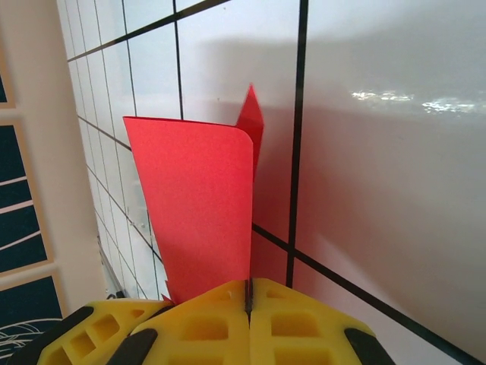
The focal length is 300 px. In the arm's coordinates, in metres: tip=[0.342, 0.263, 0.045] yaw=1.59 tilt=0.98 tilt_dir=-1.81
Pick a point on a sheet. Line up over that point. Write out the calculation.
Sheet: pixel (197, 205)
Where the gripper would land: (322, 264)
Gap right in the picture ≈ -0.036 m
Gap up in the picture ≈ 0.021 m
Picture right, in the arm's axes = (cos(yaw), sin(yaw)) = (cos(1.59), sin(1.59)) = (-0.019, 1.000)
Picture up, in the arm's axes = (-sin(yaw), cos(yaw)) = (-1.000, -0.019)
Move = gap right · picture right + gap up · picture up = -0.036 · (-0.019, 1.000) + 0.021 · (-1.000, -0.019) = (-0.020, -0.036) m
Goal = tip + move = (0.342, 0.263) + (-0.020, -0.036) = (0.322, 0.227) m
Distance to move = √((-0.020)² + (-0.036)²) = 0.041 m
Already lined up (within 0.02 m)? 0.041 ≥ 0.02, so no
